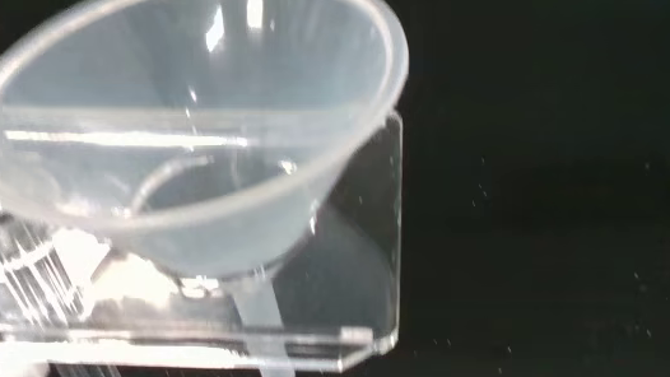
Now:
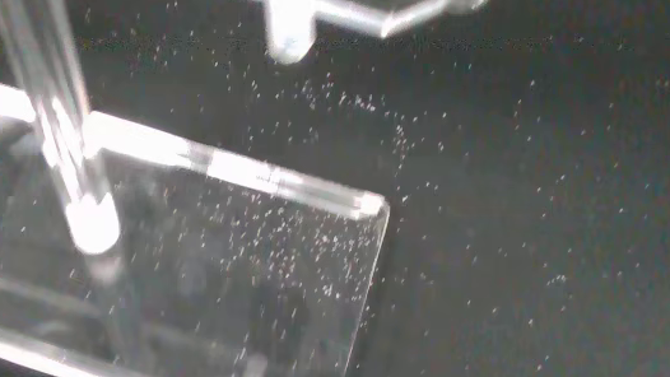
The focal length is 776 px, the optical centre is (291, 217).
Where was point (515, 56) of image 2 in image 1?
[495, 329]
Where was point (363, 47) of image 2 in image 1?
hidden
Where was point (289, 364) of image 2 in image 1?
out of view
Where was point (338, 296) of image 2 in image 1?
out of view
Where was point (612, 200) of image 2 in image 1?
out of view
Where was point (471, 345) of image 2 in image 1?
out of view
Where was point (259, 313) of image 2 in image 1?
out of view
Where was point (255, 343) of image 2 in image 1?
out of view
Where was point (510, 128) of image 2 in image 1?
out of view
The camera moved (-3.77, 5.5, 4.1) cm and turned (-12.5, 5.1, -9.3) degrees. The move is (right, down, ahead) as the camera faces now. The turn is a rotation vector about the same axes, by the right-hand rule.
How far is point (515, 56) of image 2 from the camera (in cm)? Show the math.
Match in image 1: (495, 329)
Lens distortion: small
Corrected for the turn = (495, 329) rotated by (12.5, -5.1, 9.3) degrees = (414, 184)
Shift in y = 184 - 56 = 128 px
Pixels from centre = 184 - 217 = -33 px
Depth = (focal length * move down - pixels from centre * move ahead) / shift = (776 * 5.5 - (-33) * 4.1) / 128 = (4268 - (-135.3)) / 128 = 4403.3 / 128 = 34.4 cm
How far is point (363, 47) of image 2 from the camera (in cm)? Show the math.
Match in image 1: hidden, so can't triangulate
Depth by eye ~ 34.5 cm
